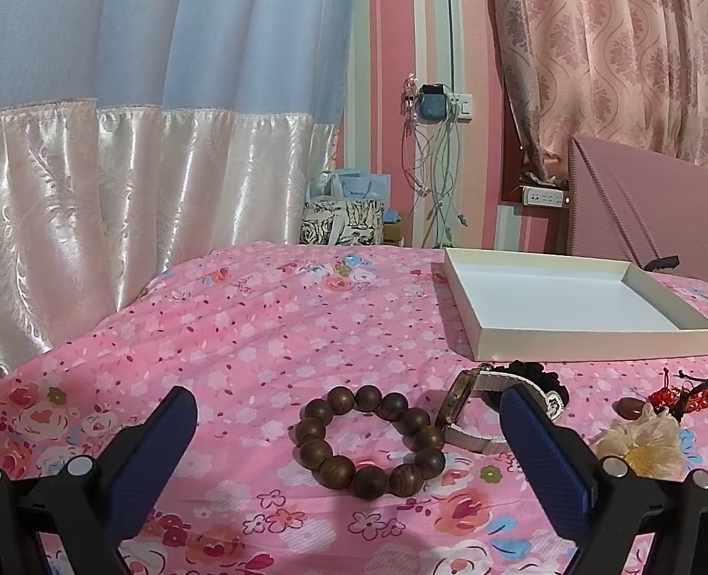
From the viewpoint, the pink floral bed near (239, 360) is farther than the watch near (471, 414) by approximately 46 mm.
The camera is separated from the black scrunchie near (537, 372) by 261 mm.
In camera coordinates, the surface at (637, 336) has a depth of 272 mm.
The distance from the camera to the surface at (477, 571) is 128 mm.
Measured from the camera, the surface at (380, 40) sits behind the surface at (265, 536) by 868 mm.
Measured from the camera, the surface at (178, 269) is 476 mm away.
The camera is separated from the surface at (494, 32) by 931 mm.
